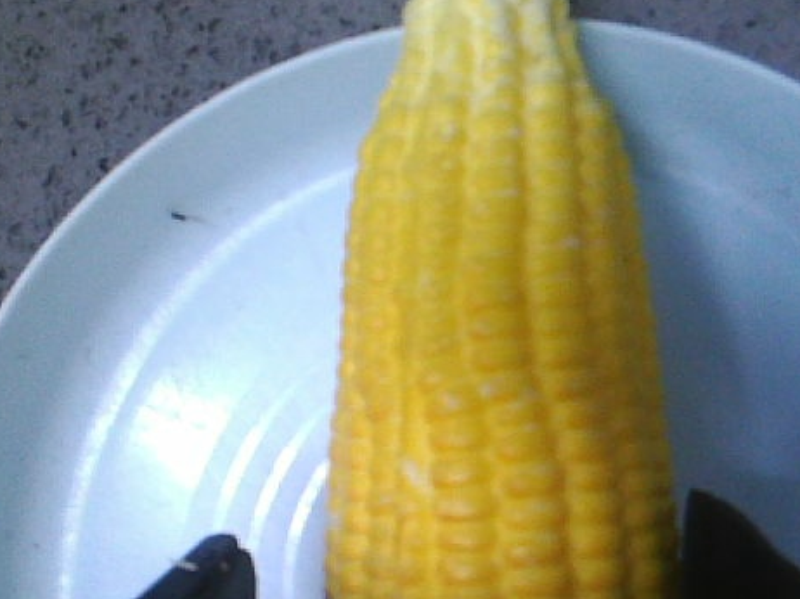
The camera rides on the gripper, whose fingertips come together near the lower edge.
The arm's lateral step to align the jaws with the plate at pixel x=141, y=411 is 5.9 centimetres left.
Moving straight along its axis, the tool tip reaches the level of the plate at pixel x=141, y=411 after 4.0 centimetres.
